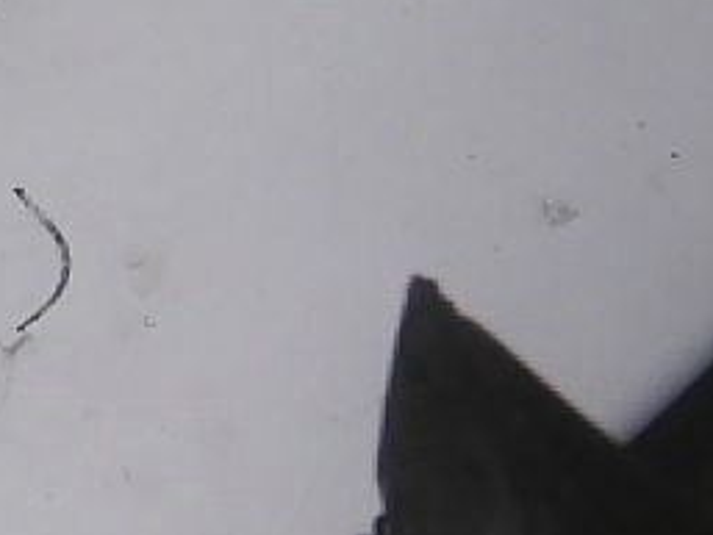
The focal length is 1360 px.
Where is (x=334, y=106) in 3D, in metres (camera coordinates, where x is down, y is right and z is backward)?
(-0.047, -0.006, -0.396)

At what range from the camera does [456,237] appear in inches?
15.16

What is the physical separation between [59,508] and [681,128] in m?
0.208

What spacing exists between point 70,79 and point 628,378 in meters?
0.173

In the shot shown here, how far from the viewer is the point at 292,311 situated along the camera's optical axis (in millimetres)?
367

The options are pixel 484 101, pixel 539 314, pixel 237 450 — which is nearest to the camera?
pixel 237 450

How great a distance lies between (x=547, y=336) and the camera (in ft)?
1.236

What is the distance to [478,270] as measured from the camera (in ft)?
1.252

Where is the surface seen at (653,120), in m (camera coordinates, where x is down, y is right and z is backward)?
(-0.044, 0.086, -0.412)

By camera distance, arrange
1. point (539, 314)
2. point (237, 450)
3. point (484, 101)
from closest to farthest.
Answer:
point (237, 450), point (539, 314), point (484, 101)

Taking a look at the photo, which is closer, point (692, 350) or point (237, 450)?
point (237, 450)

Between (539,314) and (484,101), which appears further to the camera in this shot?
(484,101)

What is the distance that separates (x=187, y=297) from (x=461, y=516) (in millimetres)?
263

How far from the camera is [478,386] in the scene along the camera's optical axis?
4.25 inches

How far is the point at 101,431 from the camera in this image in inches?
13.55

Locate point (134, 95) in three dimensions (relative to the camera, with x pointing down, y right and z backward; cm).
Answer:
(-4.9, -6.4, -38.7)

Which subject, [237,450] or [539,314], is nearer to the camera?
[237,450]

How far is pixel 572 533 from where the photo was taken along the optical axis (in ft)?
0.292

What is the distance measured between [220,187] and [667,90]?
0.138 metres

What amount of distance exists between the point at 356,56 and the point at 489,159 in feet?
0.162

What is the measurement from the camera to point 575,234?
0.392 meters

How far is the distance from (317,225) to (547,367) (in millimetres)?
70

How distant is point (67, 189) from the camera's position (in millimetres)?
371
